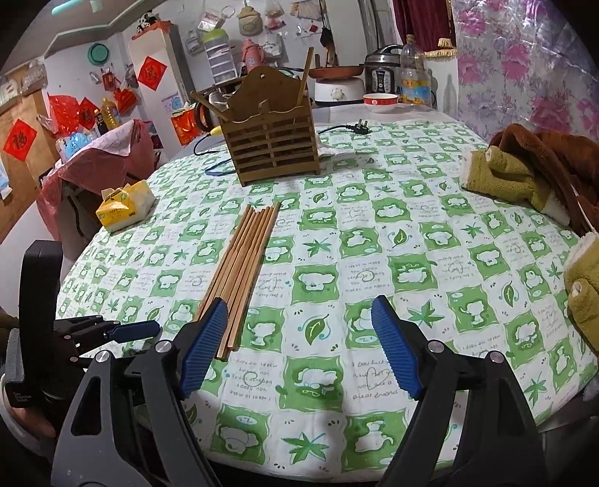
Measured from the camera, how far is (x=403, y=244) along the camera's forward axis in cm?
22.3

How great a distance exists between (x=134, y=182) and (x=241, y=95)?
6.220ft

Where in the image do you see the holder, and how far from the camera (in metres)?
(273, 139), 0.336 metres

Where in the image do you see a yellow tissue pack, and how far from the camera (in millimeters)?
(125, 204), 362 millimeters

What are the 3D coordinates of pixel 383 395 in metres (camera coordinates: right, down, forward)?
(0.057, 0.107, 0.125)

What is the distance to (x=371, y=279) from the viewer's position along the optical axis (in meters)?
0.201

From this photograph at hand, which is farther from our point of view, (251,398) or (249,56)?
(249,56)

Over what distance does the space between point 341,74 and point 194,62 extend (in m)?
2.193

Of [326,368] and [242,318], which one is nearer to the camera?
[326,368]

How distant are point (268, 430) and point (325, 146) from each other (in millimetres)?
473

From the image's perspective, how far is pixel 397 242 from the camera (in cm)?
22.8

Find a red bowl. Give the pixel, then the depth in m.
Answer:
[380,101], 0.606 m

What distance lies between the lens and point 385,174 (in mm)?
329

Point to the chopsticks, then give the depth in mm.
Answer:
(243,262), 247 mm

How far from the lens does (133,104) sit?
6.398 ft

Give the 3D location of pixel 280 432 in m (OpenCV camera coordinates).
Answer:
(-0.014, 0.133, 0.117)

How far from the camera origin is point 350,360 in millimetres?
151

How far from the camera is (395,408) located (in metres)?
0.116

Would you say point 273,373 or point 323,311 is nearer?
point 273,373

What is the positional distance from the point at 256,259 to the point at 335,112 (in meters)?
0.669

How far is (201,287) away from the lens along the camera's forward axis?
0.237 metres
